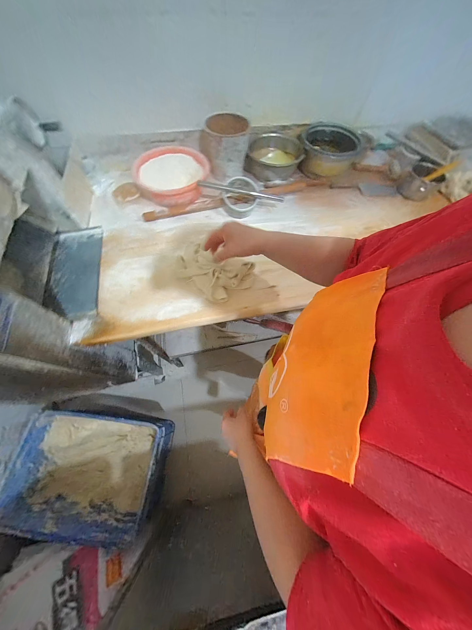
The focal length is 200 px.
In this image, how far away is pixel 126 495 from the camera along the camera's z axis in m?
1.01

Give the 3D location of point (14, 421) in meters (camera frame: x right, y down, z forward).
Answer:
(-0.972, 0.466, 0.873)

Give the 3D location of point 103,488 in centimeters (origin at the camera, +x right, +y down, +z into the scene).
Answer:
(-66.1, 86.3, 98.8)

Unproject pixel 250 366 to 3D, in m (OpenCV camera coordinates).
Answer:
(0.097, 0.336, 1.296)

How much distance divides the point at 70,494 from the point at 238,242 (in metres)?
1.40

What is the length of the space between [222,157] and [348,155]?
1.452 ft

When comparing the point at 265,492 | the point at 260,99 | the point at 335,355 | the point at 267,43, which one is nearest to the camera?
the point at 335,355

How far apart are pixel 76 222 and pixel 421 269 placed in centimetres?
87.7

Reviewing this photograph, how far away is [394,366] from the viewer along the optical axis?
0.17m

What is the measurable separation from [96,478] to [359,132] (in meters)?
1.91

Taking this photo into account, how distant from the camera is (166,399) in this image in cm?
119.9

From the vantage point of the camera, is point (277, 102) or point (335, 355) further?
point (277, 102)

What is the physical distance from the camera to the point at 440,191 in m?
0.76

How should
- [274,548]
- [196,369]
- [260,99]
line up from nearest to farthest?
1. [274,548]
2. [260,99]
3. [196,369]

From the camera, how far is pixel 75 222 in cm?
64.3

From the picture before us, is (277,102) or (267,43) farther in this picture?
(277,102)

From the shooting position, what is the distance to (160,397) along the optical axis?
119.7cm

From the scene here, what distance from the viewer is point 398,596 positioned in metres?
0.12

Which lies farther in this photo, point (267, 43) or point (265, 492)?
point (267, 43)

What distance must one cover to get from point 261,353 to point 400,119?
3.950 ft

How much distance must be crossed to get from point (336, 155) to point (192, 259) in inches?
24.33

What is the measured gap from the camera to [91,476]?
100.2cm

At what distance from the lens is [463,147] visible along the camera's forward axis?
30.70 inches
